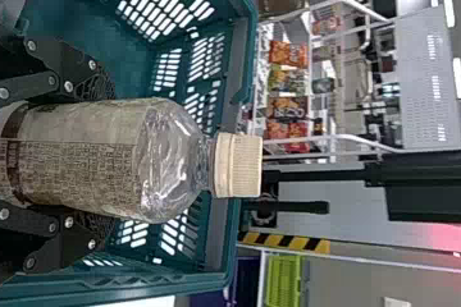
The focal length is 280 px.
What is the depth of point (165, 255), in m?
0.403
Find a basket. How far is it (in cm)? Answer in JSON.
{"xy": [284, 266], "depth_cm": 169.3}
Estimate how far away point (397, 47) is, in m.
1.334
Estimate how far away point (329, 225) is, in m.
1.938
